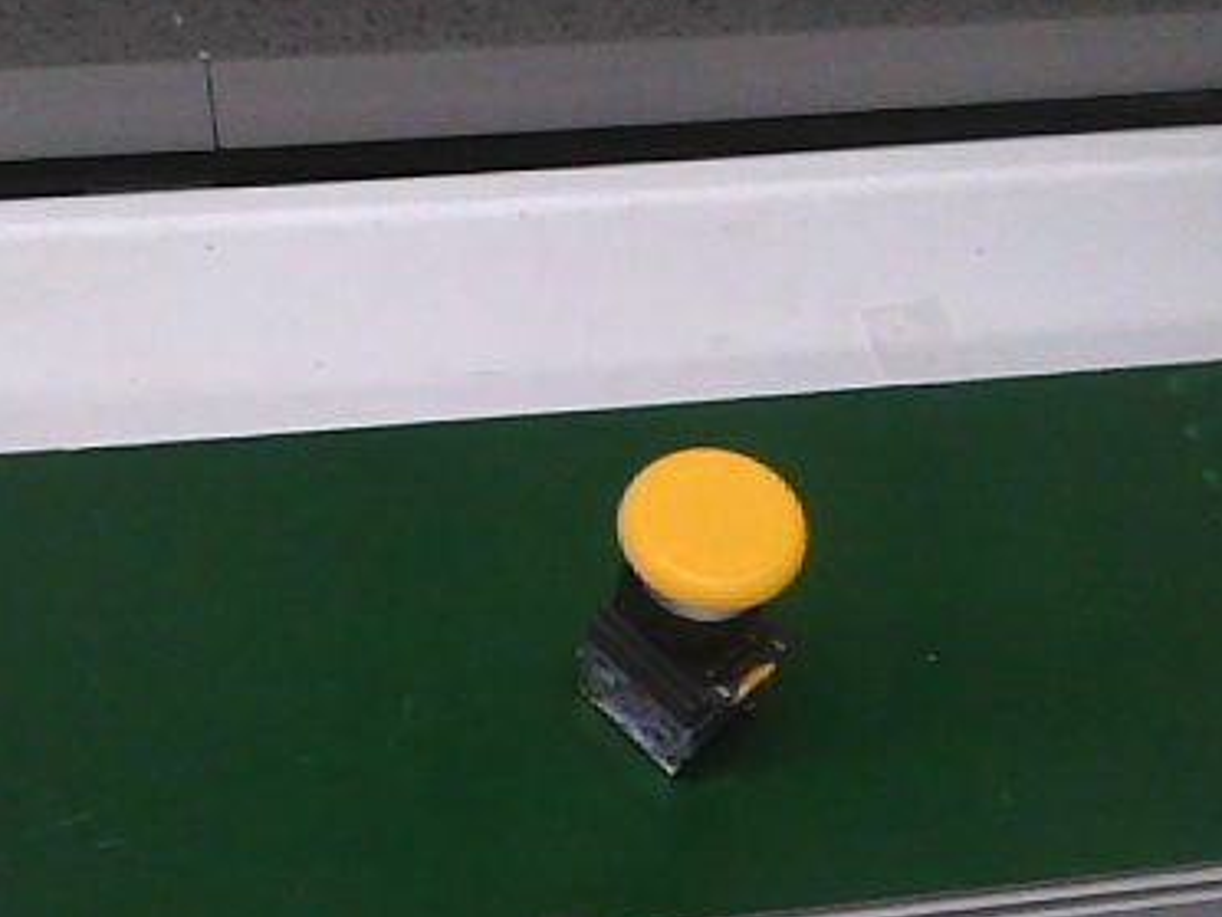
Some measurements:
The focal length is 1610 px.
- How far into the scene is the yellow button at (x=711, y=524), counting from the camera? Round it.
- 31 cm from the camera.
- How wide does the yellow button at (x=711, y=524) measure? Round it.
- Somewhere near 4 cm.
